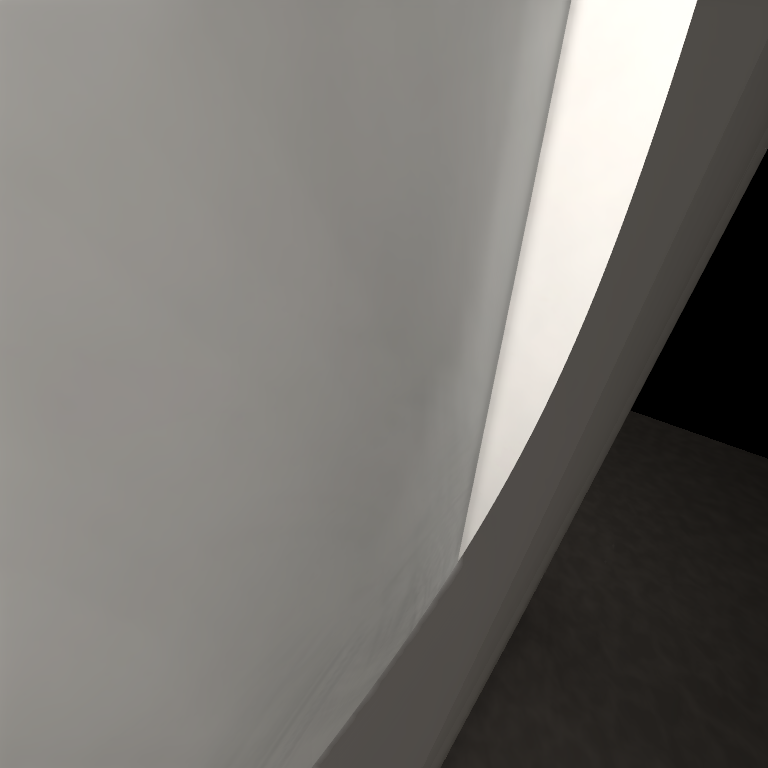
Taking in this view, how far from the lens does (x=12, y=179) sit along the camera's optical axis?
0.09 meters

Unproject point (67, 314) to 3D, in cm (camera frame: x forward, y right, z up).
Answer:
(11.3, -12.1, 2.7)

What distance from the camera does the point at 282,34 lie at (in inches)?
4.96

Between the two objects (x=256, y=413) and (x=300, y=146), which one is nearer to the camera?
(x=300, y=146)

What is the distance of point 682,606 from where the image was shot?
0.87 meters

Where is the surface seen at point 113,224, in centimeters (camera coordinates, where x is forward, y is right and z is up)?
(11.2, -10.3, 6.1)

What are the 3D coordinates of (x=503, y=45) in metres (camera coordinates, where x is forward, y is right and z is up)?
(0.214, 0.087, 0.246)

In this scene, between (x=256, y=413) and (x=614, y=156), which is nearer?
(x=256, y=413)

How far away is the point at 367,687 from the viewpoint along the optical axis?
1.926 feet

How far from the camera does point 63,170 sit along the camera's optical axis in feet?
0.33

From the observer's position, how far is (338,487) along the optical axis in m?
0.27

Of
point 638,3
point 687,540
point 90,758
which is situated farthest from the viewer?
point 687,540

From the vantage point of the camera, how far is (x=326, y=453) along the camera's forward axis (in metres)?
0.24

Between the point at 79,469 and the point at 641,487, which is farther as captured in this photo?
the point at 641,487

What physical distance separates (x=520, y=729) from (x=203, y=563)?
0.93m

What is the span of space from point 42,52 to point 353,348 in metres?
0.17

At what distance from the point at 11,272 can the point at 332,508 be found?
0.25m

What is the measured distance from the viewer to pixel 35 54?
88mm

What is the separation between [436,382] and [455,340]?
0.05 m

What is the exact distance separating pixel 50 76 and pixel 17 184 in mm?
34

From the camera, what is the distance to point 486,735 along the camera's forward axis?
0.67 m

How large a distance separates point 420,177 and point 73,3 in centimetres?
17.0

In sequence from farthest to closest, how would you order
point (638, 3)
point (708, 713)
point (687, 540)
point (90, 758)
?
point (687, 540), point (708, 713), point (638, 3), point (90, 758)
